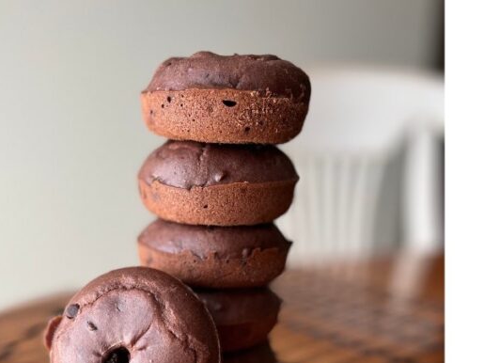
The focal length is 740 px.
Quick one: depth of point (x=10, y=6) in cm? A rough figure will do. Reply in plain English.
It's about 40 cm away.
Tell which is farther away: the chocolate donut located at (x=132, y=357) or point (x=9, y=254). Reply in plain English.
Point (x=9, y=254) is deeper.
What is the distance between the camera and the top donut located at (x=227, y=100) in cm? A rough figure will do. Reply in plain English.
32 cm, roughly.
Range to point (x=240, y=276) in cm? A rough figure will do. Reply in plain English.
Close to 35 cm.
